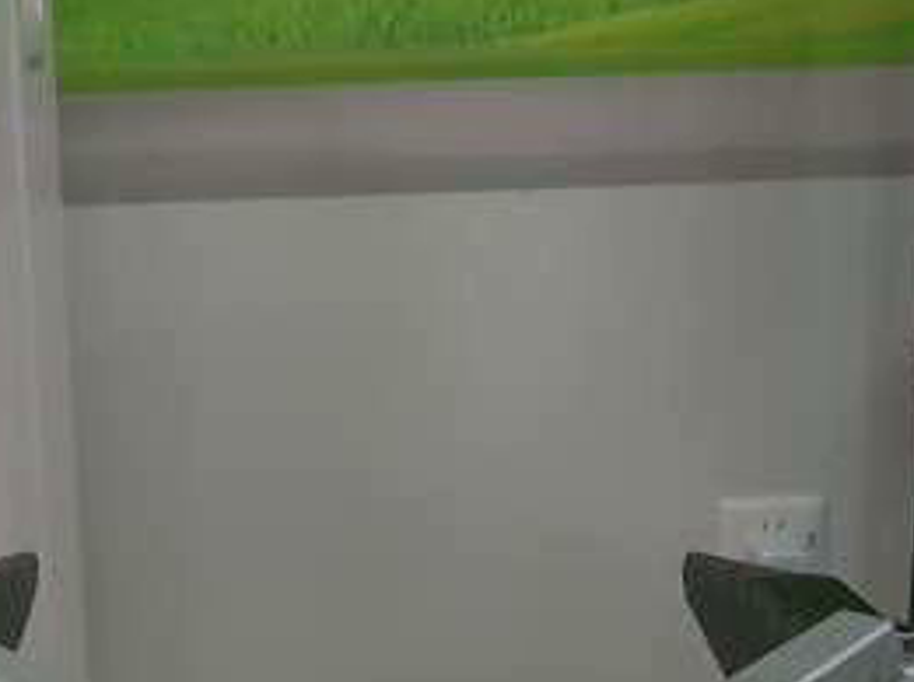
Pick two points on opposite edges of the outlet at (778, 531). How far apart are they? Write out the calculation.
Actual size ≈ 8.9 cm
Edges: (719, 531), (828, 531)
Size in the image = 828 - 719 = 109 px
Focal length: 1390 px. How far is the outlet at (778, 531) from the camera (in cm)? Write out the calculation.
Depth = focal length × actual size / size in the image = 1390 × 8.9 / 109 = 113.5 cm
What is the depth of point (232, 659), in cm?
113.4
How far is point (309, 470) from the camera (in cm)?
110.7
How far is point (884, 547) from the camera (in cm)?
112.8
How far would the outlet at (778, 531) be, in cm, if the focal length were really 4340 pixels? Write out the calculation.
Depth = focal length × actual size / size in the image = 4340 × 8.9 / 109 = 354.4 cm
